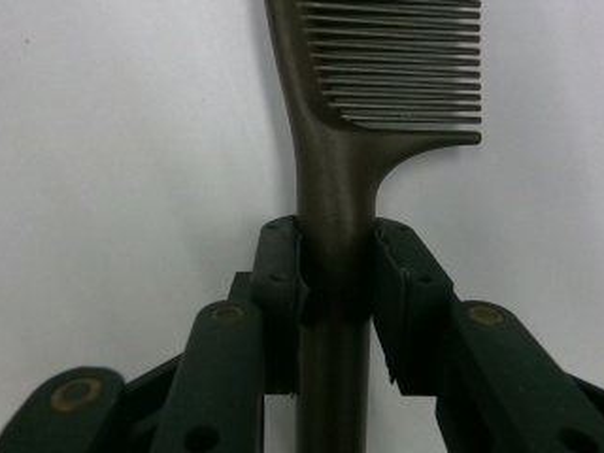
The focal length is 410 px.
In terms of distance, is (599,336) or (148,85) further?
(599,336)

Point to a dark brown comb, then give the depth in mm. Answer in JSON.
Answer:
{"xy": [344, 170], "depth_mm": 82}

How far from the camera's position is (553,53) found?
4.05 inches

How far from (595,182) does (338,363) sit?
0.279 ft

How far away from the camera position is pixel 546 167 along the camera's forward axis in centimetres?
10.8

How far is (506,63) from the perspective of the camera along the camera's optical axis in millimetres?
102

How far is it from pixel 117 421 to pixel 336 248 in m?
0.050

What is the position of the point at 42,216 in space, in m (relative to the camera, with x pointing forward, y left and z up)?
(0.102, 0.065, 0.003)

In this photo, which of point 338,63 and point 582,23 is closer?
point 338,63

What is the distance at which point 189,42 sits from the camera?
0.096 meters

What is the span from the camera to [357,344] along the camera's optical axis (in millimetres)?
90

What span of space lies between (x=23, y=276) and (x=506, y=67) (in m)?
0.134

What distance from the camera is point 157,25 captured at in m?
0.095

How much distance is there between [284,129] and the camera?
0.102 m

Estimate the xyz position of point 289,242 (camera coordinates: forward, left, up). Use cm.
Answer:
(8.2, 0.2, -0.3)

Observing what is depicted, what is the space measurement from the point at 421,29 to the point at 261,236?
5.2 centimetres

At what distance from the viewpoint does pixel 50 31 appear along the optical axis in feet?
0.308
